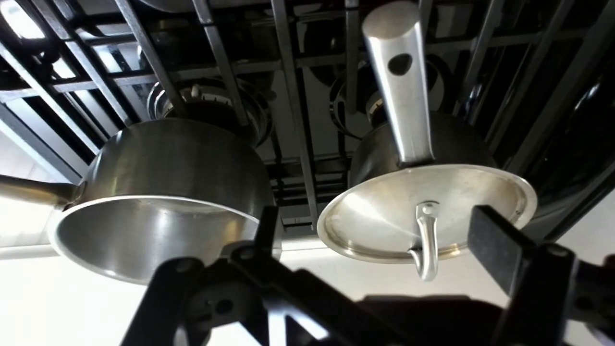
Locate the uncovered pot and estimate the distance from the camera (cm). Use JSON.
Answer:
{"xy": [168, 158], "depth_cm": 27.6}

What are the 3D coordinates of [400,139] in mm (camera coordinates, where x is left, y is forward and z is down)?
(-59, 231, -24)

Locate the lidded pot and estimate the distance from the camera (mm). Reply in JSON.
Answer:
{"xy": [385, 212], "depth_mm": 308}

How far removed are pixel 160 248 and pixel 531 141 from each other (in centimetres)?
42.0

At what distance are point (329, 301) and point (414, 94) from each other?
0.13m

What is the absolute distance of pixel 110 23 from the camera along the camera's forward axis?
0.908 feet

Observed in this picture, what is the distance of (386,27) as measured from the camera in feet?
0.46

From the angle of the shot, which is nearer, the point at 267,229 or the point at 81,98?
the point at 267,229

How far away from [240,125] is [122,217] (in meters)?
0.15

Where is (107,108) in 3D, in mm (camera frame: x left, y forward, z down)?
(203, 354, -68)

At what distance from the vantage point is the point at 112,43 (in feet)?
0.92

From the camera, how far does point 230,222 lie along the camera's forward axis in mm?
401

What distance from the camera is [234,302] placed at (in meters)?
0.12

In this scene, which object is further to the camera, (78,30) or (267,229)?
(78,30)

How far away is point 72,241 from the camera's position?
0.31m

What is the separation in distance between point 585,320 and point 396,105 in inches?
4.75

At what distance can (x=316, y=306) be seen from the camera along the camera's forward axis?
0.276ft

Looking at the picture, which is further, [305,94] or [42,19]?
[305,94]

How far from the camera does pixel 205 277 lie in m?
0.11
